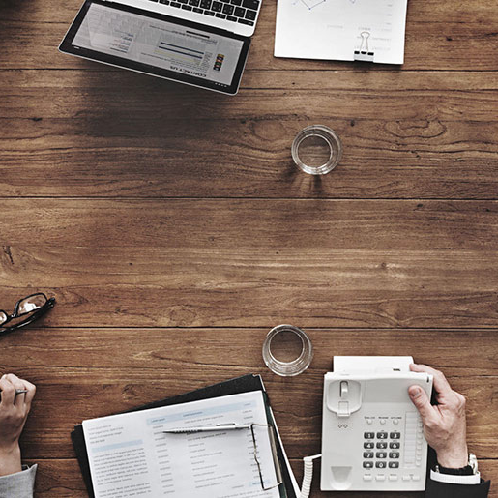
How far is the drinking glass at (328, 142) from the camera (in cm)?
178.8
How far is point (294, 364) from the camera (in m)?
1.78
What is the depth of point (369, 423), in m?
1.73
